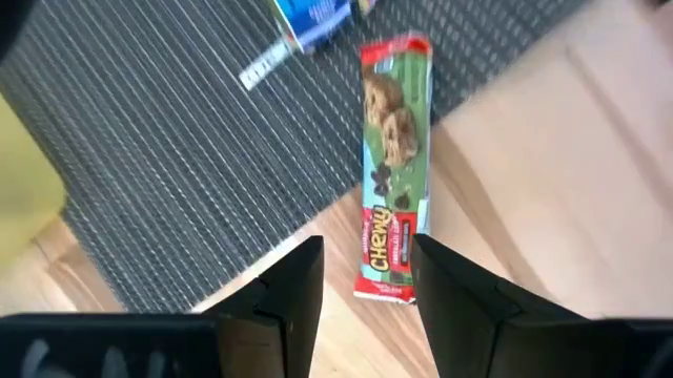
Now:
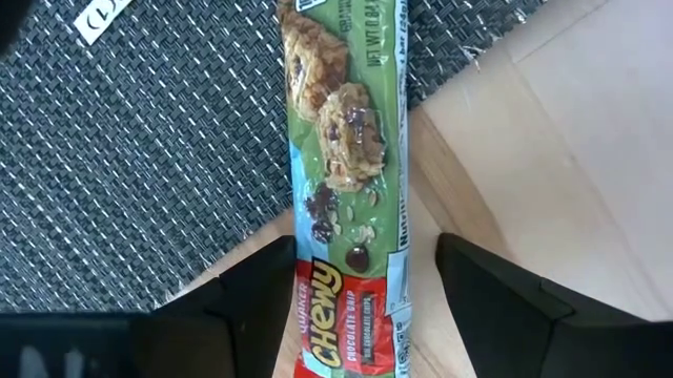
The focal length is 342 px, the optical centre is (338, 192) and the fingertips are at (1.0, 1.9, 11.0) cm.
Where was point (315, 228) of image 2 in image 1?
[376, 188]
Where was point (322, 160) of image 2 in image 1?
[382, 149]
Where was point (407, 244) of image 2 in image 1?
[431, 196]
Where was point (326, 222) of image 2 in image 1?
[383, 184]
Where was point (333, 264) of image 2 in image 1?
[387, 206]
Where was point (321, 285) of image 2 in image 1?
[378, 220]
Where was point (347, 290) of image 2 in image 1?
[394, 220]
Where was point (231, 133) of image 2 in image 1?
[328, 139]
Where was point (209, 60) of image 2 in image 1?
[318, 98]
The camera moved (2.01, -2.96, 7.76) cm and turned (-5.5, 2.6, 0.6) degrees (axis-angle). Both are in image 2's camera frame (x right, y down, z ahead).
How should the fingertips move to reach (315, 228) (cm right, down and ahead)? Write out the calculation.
Match in image 1: (376, 188)
Lens distortion: small
With the camera's turn undone = (376, 188) rotated by (5.5, -2.6, -0.6) degrees = (360, 155)
Shift in y = 155 - 228 = -73 px
Pixels from centre = 155 - 192 = -37 px
Depth = (focal length · move down - pixels from centre · move ahead) / shift = (342 · (-2.96) - (-37) · 7.76) / (-73) = (-1012.32 - (-287.12)) / (-73) = -725.2 / (-73) = 9.9 cm
Right of the camera = (x - centre x) · depth / focal length = (315 - 338) · 9.9 / 342 = -0.7 cm
Down from the camera = (y - centre y) · depth / focal length = (228 - 192) · 9.9 / 342 = 1.0 cm
From the fingertips = (right, down, depth) - fingertips = (-0.7, 1.0, 9.9) - (1.0, 1.9, 11.0) = (-1.7, -0.9, -1.1) cm
Between the fingers? maybe
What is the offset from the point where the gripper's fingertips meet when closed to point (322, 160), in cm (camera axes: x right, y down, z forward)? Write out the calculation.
Match in image 1: (382, 149)
Lens distortion: small
With the camera's turn undone = (382, 149) rotated by (5.5, -2.6, -0.6) degrees = (366, 115)
Shift in y = 115 - 160 = -45 px
Pixels from centre = 115 - 192 = -77 px
Depth = (focal length · move down - pixels from centre · move ahead) / shift = (342 · (-2.96) - (-77) · 7.76) / (-45) = (-1012.32 - (-597.52)) / (-45) = -414.8 / (-45) = 9.2 cm
Right of the camera = (x - centre x) · depth / focal length = (322 - 338) · 9.2 / 342 = -0.4 cm
Down from the camera = (y - centre y) · depth / focal length = (160 - 192) · 9.2 / 342 = -0.9 cm
From the fingertips = (right, down, depth) - fingertips = (-0.4, -0.9, 9.2) - (1.0, 1.9, 11.0) = (-1.4, -2.8, -1.8) cm
Between the fingers? no
